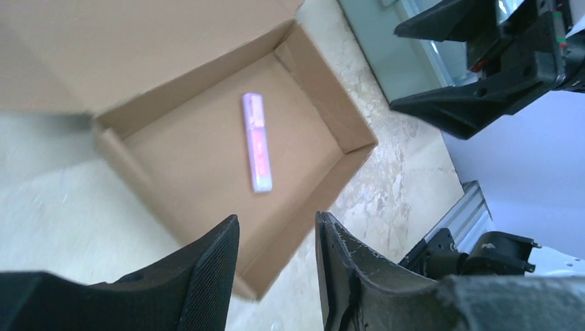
Which half of the picture would contain the lid, left or right, after a flip that keeps the left and right edges where they are?
left
Which way does the lid travel if it's shoved outward, away from the photo's middle, right or left?
left
